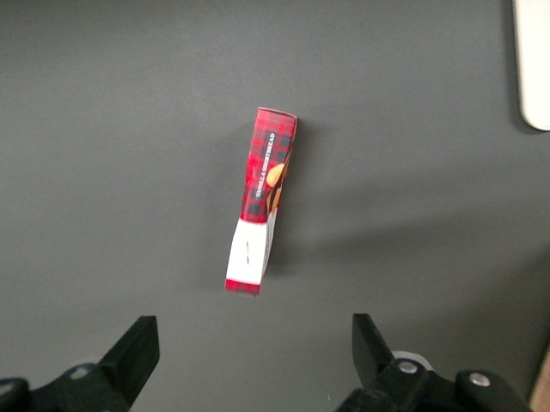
<question>If I drew a straight line from point x=19, y=309 to point x=29, y=81, how long would it be?
A: 21.5 centimeters
B: 35.0 centimeters</question>
<answer>B: 35.0 centimeters</answer>
<question>If I drew a straight line from point x=438, y=27 to point x=435, y=325, how long would it be?
A: 28.2 centimeters
B: 40.8 centimeters
C: 19.4 centimeters</question>
<answer>B: 40.8 centimeters</answer>
<question>If I drew a straight line from point x=258, y=221 to point x=531, y=129, how long would it be?
A: 23.4 centimeters
B: 36.8 centimeters</question>
<answer>B: 36.8 centimeters</answer>
<question>What is the depth value of point x=531, y=129?
A: 153.7 centimeters
B: 293.3 centimeters
C: 80.5 centimeters
D: 42.2 centimeters</question>
<answer>D: 42.2 centimeters</answer>
<question>From where the camera is, is point x=19, y=309 the more distant one compared to point x=438, y=27?
A: Yes
B: No</question>
<answer>A: Yes</answer>
